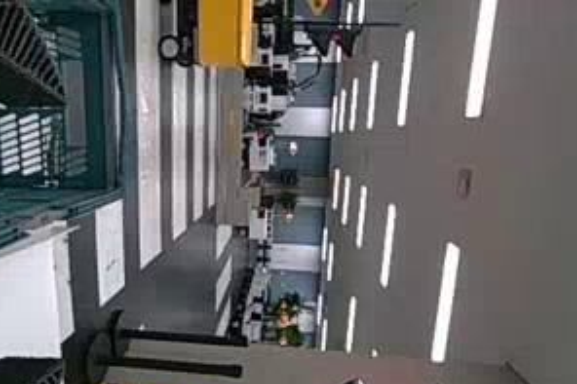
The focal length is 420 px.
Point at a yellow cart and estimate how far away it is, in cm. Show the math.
Location: (209, 41)
Opposite edges: (176, 33), (250, 33)
Span in pixels = 250 - 176 = 74 px
True span ≈ 60.1 cm
Distance from the camera = focal length × true span / span in pixels = 420 × 60.1 / 74 = 341.1 cm
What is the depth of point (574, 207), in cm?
236.3
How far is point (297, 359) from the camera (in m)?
2.950
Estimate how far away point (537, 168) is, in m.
2.725
